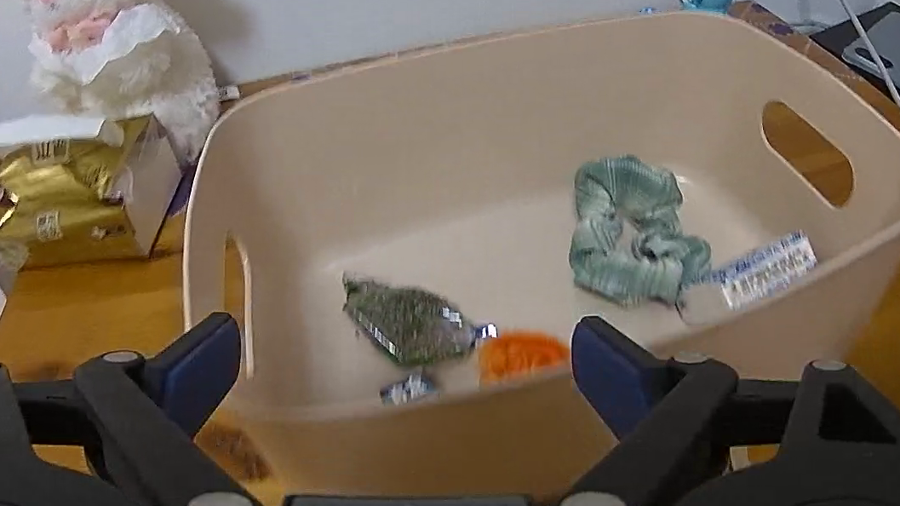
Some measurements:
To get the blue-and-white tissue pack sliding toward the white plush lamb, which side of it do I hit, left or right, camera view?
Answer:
right
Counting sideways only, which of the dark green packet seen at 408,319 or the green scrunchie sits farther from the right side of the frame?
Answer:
the dark green packet
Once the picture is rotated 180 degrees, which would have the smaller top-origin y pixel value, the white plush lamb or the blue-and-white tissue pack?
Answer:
the blue-and-white tissue pack
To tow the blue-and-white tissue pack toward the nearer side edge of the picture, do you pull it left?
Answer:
no
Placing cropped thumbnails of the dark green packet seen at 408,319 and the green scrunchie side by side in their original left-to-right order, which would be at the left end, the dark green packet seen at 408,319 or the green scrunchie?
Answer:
the dark green packet
